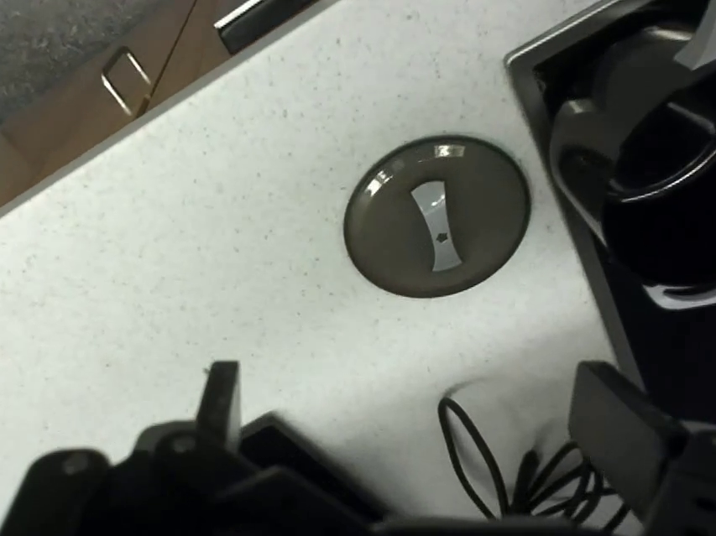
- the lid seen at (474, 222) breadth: 11 cm
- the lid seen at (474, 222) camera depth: 37 cm
